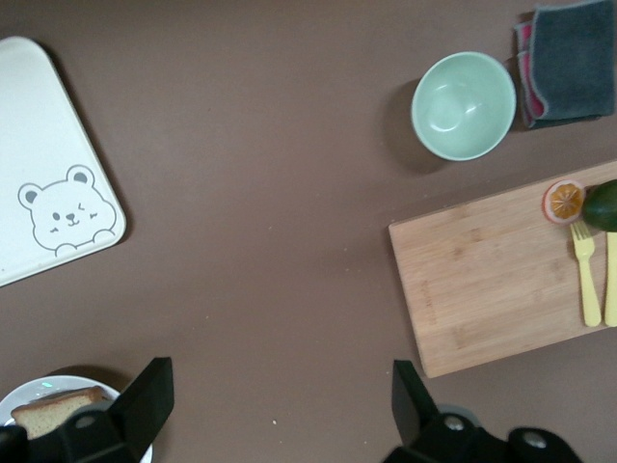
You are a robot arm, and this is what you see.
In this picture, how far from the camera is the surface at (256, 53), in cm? The depth is 46.4 centimeters.
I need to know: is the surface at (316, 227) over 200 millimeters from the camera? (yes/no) Yes
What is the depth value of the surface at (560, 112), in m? Roughly 0.451 meters.
